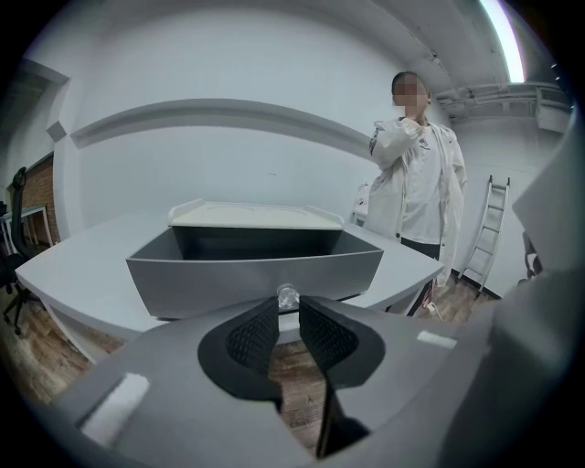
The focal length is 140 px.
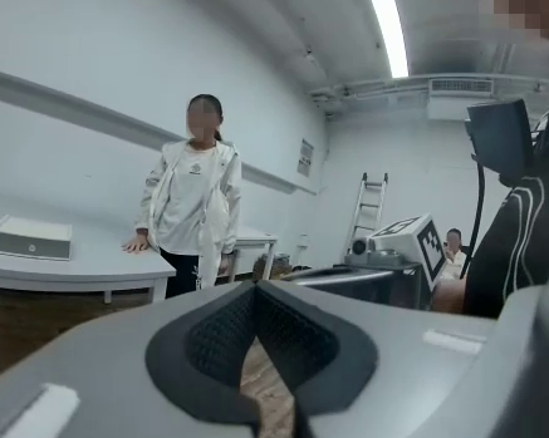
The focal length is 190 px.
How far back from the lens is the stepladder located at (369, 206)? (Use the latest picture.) roughly 3020 mm
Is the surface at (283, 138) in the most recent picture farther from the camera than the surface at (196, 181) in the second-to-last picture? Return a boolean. true
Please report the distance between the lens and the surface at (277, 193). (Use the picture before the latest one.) roughly 1136 mm
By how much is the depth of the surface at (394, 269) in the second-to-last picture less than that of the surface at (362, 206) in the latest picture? 2894 mm
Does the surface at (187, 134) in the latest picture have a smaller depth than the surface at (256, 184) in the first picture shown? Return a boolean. false
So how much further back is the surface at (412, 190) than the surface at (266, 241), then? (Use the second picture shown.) roughly 801 mm
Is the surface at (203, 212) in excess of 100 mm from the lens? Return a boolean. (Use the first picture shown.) true
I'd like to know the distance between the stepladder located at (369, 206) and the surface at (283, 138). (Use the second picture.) roughly 1819 mm
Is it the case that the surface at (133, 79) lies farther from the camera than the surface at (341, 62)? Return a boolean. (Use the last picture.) false
